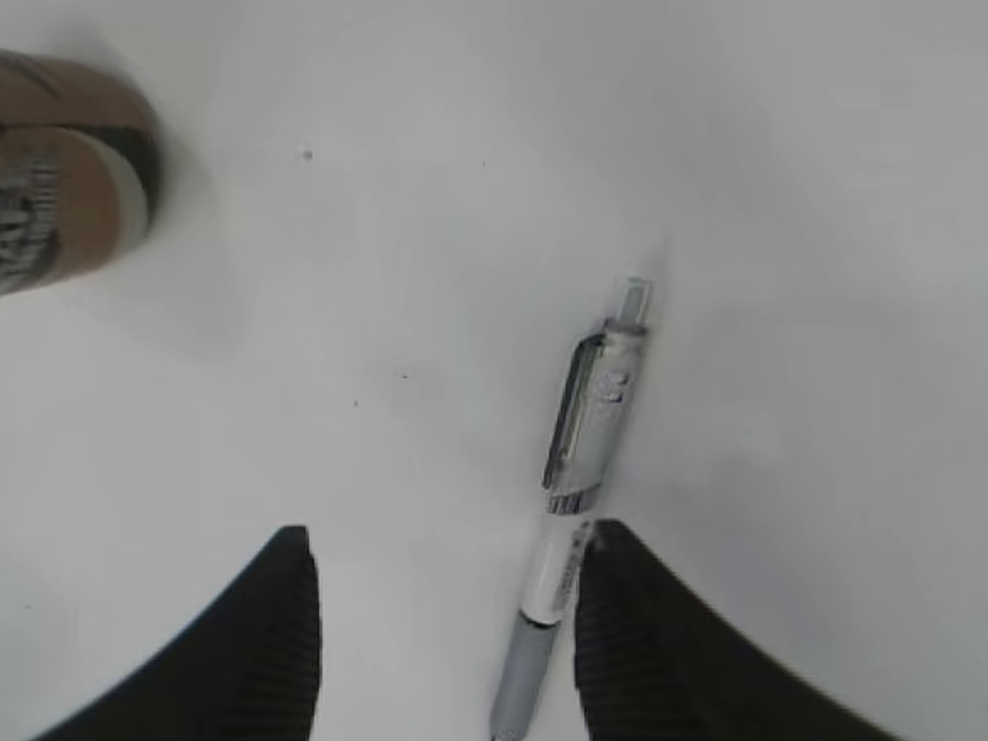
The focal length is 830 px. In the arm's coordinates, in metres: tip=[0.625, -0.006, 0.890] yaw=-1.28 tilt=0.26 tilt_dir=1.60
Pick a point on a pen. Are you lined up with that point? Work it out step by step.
Pen: pixel (603, 372)
Going straight down, the gripper lands at: (535, 338)
Error right in the picture ~ 0.018 m
Error up in the picture ~ -0.005 m
Picture right, in the arm's axes = (cos(yaw), sin(yaw)) = (cos(-1.28), sin(-1.28)) = (0.287, -0.958)
Picture up, in the arm's axes = (-sin(yaw), cos(yaw)) = (0.958, 0.287)
Move = error right * picture right + error up * picture up = 0.018 * (0.287, -0.958) + (-0.005) * (0.958, 0.287) = (0.000, -0.019) m
Target = tip + move = (0.625, -0.006) + (0.000, -0.019) = (0.625, -0.025) m
Length of the move = sqrt(0.000**2 + (-0.019)**2) = 0.019 m
Lined up (within 0.02 m)? 0.019 < 0.02, so yes
